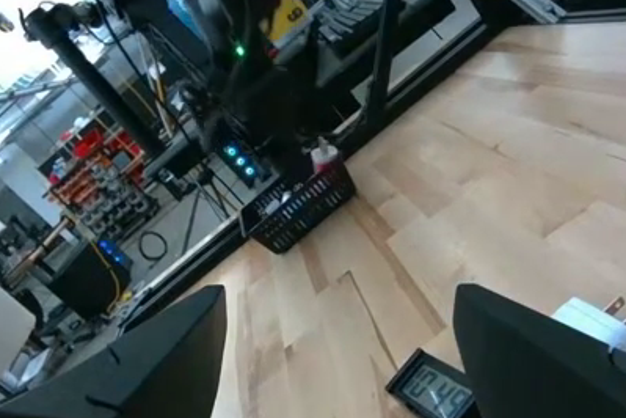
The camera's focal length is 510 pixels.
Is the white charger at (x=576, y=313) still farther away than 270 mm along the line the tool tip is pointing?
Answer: Nope
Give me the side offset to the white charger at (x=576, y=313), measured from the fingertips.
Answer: Looks like 12.5 cm right.
